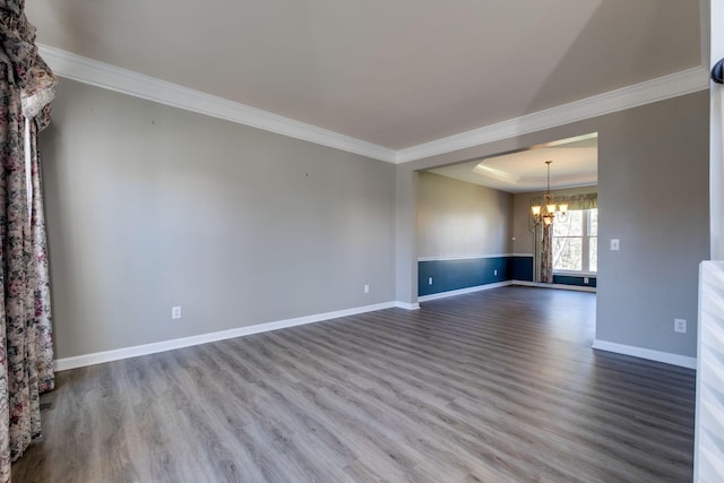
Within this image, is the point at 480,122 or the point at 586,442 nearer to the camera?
the point at 586,442

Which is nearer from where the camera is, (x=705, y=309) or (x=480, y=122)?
(x=705, y=309)

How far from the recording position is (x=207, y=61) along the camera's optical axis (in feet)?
8.87

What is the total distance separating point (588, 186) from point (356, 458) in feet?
28.0

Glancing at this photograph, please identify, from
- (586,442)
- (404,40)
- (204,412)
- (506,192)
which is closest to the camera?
(586,442)

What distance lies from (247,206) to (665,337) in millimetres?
4541

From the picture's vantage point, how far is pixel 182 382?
2.42 meters

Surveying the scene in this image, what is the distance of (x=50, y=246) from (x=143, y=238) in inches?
25.4

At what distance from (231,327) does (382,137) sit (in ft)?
11.1

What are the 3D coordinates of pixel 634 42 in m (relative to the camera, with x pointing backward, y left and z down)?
(-2.37, -2.12, -1.55)

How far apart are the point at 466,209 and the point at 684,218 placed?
439 centimetres

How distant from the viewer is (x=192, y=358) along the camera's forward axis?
293 cm

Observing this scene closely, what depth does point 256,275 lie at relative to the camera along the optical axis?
3.74 m

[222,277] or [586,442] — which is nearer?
[586,442]

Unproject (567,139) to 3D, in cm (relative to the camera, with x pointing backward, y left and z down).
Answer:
(-354, -239, -119)

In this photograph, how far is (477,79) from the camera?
9.62ft

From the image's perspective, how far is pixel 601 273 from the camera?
327 cm

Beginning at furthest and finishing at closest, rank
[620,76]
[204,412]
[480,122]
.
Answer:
[480,122] → [620,76] → [204,412]

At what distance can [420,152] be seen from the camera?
199 inches

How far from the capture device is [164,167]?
10.2ft

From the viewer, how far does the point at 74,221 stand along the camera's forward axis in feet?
8.79

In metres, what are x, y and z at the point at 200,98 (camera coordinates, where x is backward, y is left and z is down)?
(-3.33, 1.76, -1.56)

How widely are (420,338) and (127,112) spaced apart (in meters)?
3.86
